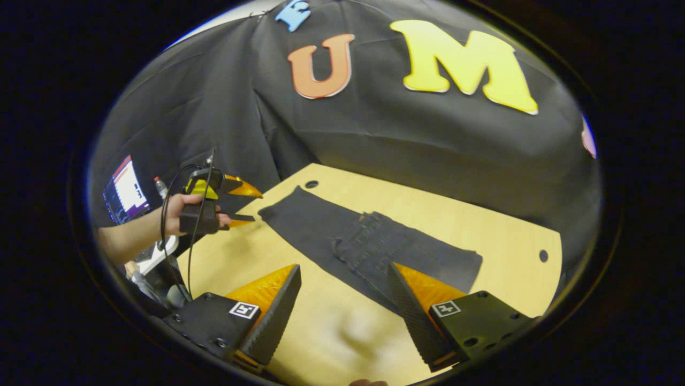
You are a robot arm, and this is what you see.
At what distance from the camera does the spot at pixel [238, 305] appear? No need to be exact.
0.06 metres.
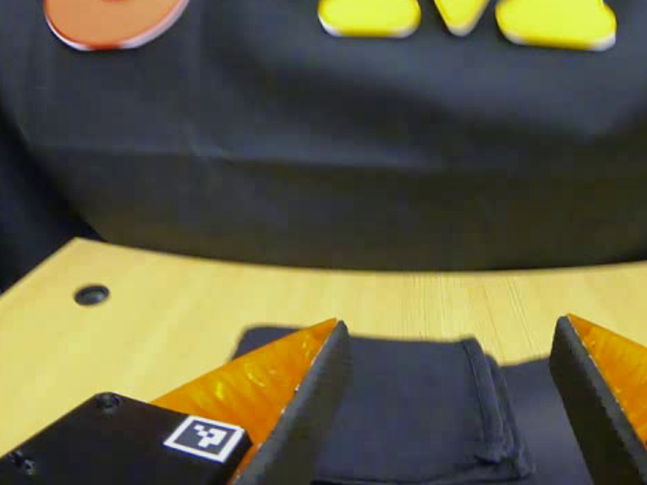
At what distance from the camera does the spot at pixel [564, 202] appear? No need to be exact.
0.48 metres.
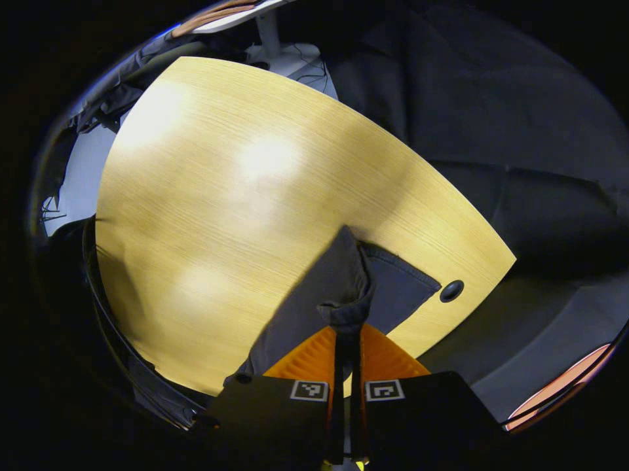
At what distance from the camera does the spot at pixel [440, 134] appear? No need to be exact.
0.50 metres.
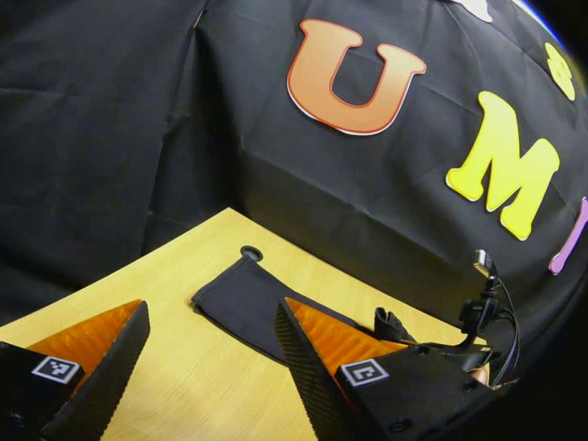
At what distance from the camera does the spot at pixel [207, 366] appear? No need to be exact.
0.28 metres.
